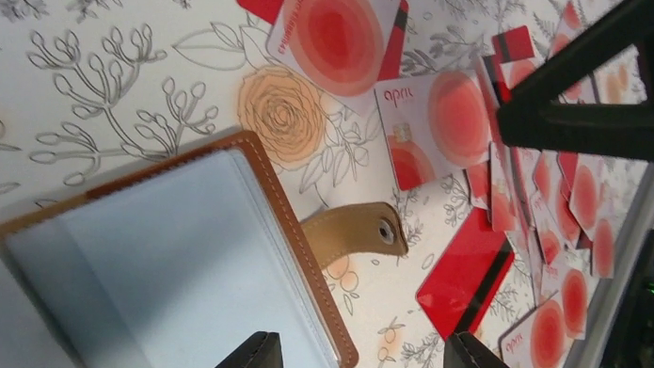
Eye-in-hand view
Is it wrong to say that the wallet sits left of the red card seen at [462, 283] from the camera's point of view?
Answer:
No.
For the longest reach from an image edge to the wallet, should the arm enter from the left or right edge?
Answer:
Right.
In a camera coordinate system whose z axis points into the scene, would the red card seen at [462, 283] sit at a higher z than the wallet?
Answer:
Yes.
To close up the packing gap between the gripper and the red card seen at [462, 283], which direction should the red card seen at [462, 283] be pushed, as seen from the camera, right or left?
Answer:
Left.
